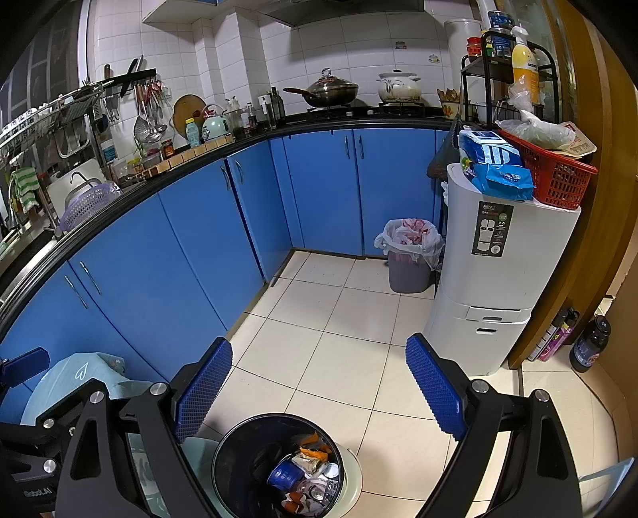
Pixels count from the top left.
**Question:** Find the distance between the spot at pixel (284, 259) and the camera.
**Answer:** 147.7 cm

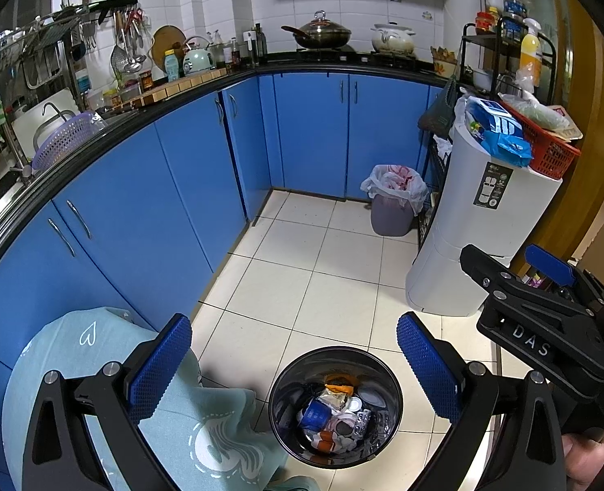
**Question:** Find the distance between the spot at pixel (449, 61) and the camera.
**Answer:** 88.2 cm

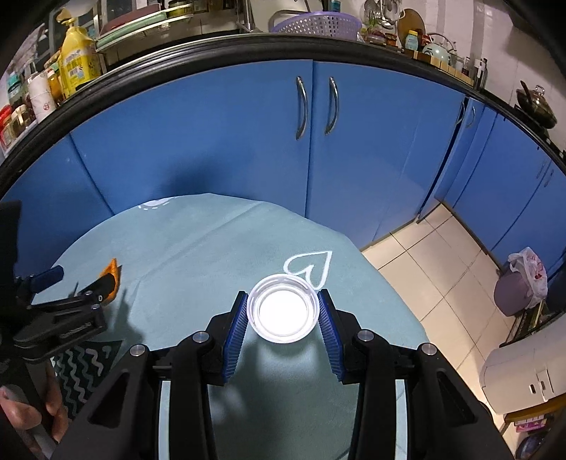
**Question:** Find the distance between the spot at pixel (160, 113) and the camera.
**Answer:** 21.3 cm

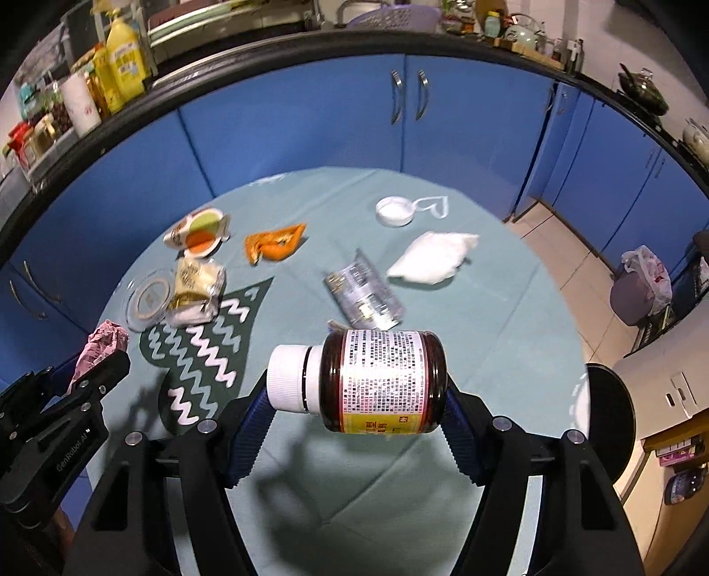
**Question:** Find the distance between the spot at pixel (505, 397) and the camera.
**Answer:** 17.7 cm

